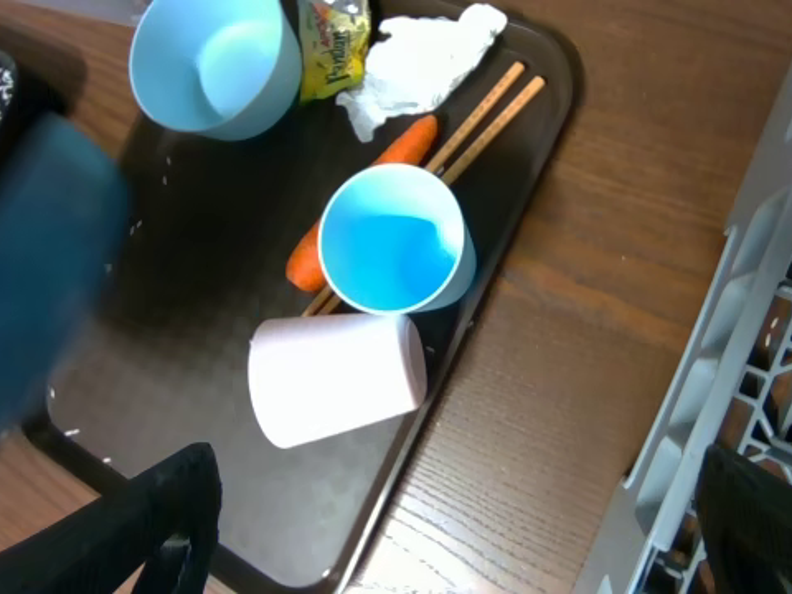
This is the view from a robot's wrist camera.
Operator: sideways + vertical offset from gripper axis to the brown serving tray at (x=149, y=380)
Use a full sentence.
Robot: To line the gripper up with the brown serving tray at (x=149, y=380) in its own frame, it should move 23.0 cm to the left and 14.6 cm down.
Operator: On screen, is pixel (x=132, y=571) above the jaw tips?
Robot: No.
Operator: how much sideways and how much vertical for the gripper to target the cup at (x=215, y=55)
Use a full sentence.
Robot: Relative to where the gripper currently aims, the cup at (x=215, y=55) lies 18.9 cm to the left and 6.9 cm up.
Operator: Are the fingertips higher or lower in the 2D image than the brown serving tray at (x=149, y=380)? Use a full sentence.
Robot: In the 2D image, the fingertips appear lower than the brown serving tray at (x=149, y=380).
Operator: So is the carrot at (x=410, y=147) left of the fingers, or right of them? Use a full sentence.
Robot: The lateral correction needed for the carrot at (x=410, y=147) is to the left.
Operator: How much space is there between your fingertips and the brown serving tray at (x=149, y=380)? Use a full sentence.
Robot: Distance from the claw tips to the brown serving tray at (x=149, y=380) is estimated at 37.1 cm.
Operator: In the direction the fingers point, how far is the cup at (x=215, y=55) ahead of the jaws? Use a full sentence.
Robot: Moving straight along its axis, the tool tip reaches the level of the cup at (x=215, y=55) after 36.1 cm.
